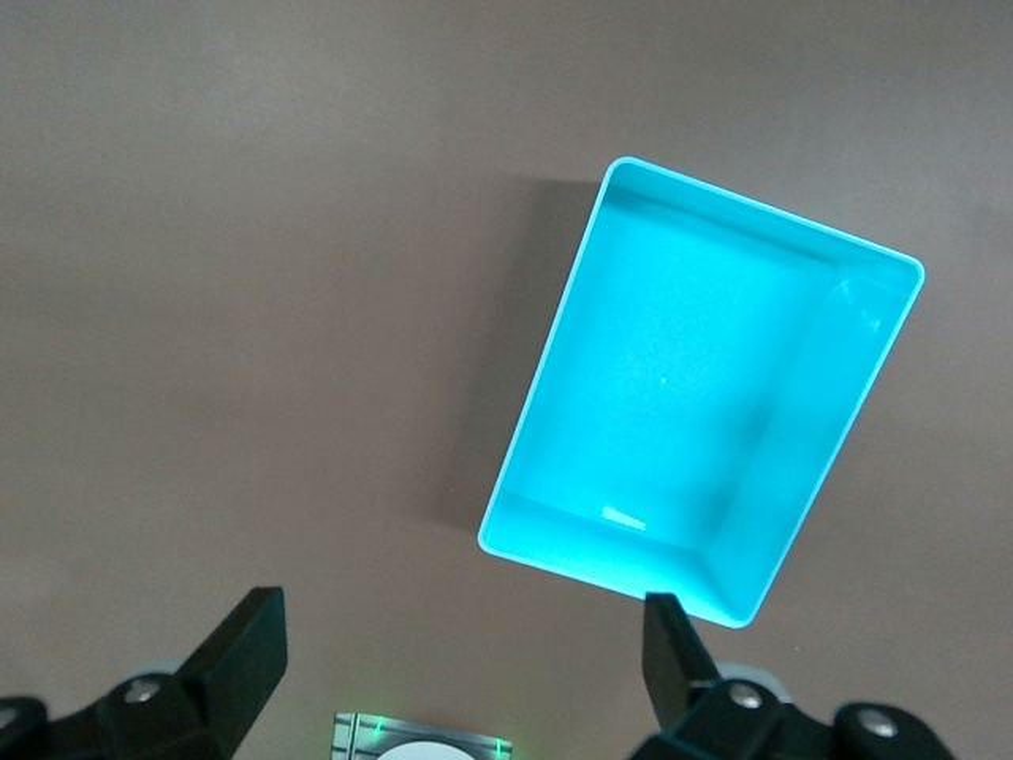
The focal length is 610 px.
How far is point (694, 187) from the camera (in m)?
0.424
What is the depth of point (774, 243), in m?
0.521
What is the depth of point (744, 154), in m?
0.508
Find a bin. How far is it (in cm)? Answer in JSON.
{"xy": [701, 404], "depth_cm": 56.3}
